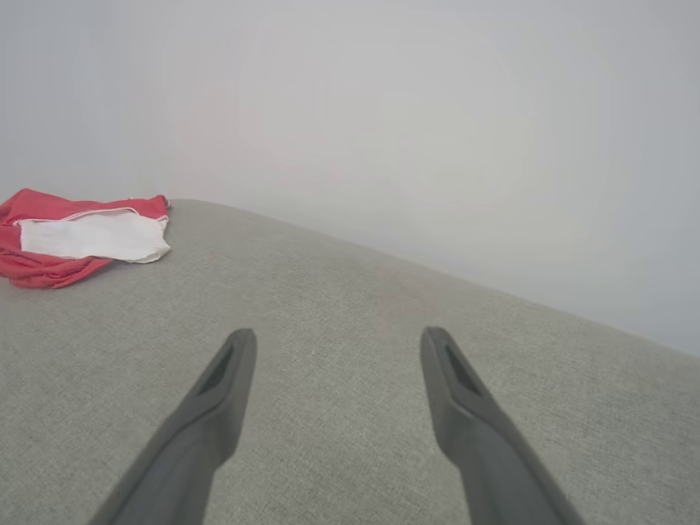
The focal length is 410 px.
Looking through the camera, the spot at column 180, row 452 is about 7.2 cm away.
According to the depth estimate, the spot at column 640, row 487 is 23.5 cm from the camera.
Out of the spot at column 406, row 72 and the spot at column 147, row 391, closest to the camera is the spot at column 147, row 391.
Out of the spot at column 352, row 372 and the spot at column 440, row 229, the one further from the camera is the spot at column 440, row 229.
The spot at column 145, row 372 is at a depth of 29.4 cm.
